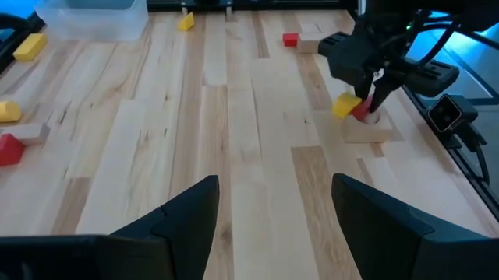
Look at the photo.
For alignment with the red block located at (11,145), the direction of travel is left.
Along the gripper's pointing direction, the red block located at (11,145) lies ahead of the fingertips by 20.9 cm.
